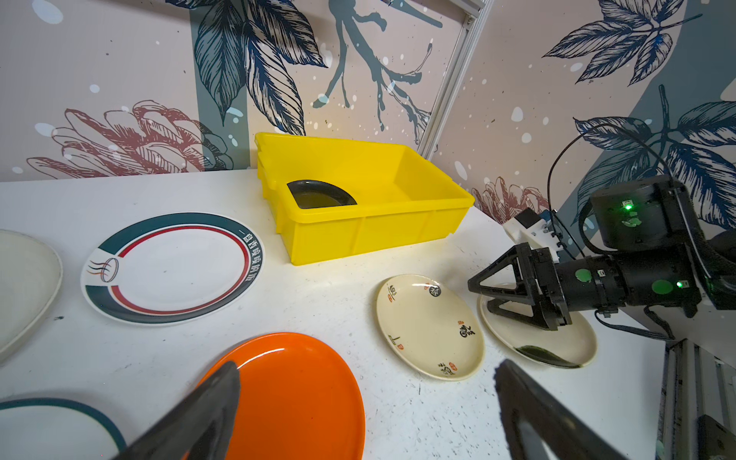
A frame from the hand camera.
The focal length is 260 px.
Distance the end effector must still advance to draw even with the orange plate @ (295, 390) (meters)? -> 0.098
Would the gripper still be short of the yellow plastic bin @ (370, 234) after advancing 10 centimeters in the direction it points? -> yes
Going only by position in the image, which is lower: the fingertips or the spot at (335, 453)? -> the spot at (335, 453)
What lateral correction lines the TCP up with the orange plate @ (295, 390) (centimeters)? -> left: 6.7
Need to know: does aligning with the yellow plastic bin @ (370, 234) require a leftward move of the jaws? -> no
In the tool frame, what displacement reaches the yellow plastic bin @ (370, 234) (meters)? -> right: 0.012 / down: 0.113 / forward: 0.306
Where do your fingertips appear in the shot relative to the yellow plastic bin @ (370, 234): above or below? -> below
